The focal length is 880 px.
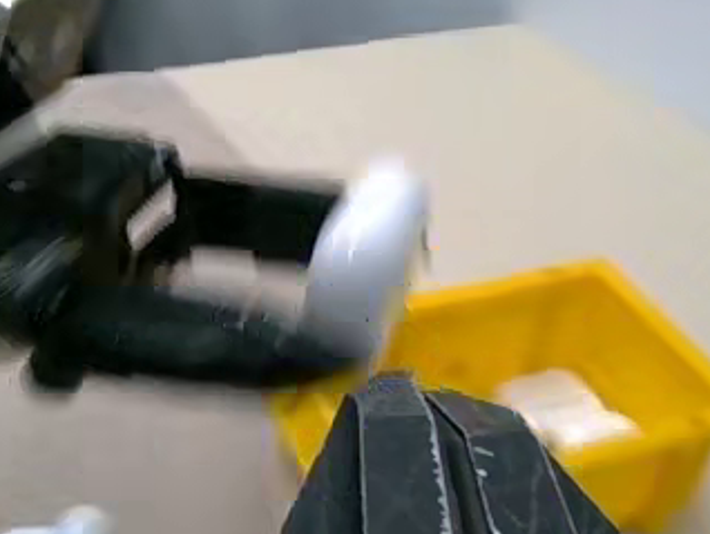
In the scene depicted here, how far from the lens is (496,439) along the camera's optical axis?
75 millimetres

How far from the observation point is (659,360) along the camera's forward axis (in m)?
0.402

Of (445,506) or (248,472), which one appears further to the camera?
(248,472)

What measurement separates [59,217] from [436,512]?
0.186m

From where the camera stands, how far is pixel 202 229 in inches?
10.78

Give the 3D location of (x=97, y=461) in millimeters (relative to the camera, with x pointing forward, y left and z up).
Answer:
(375, 112, -84)

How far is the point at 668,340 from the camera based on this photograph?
39.8 centimetres

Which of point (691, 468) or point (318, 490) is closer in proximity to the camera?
point (318, 490)

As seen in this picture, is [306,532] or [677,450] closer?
[306,532]

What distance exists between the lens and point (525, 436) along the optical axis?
0.250 feet

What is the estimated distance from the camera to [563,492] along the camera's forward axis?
69 millimetres

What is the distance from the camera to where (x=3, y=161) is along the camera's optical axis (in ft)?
0.772

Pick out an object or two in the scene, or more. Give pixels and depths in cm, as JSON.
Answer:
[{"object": "bin", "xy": [590, 358], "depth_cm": 44.0}]

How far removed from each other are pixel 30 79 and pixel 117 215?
0.040 meters

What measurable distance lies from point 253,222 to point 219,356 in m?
0.073

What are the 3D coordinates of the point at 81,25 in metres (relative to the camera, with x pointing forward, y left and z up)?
(0.224, 0.068, 0.059)

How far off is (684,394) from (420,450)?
0.347 m

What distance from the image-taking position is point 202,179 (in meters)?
0.268
